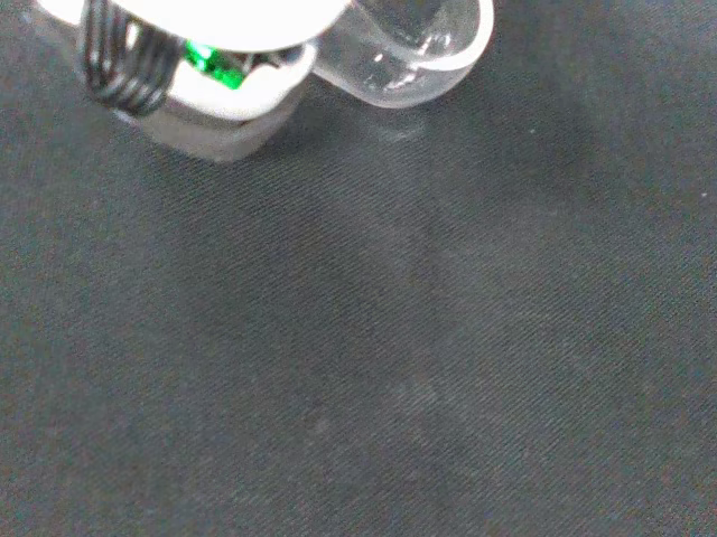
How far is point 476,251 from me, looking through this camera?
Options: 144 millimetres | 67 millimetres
144 millimetres

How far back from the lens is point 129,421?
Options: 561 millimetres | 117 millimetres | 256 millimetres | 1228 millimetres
117 millimetres

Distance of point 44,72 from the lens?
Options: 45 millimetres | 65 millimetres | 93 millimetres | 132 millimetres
132 millimetres

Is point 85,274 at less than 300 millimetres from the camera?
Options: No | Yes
Yes

